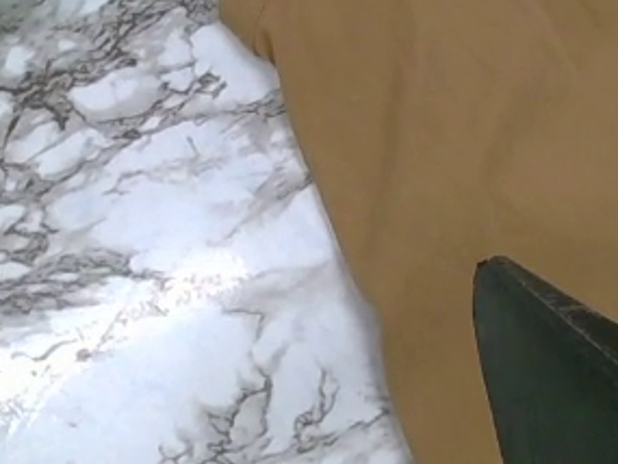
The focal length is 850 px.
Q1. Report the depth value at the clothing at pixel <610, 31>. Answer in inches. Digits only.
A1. 14.9

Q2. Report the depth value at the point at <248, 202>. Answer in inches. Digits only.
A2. 14.7

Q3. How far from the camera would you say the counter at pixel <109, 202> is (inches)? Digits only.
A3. 14.6

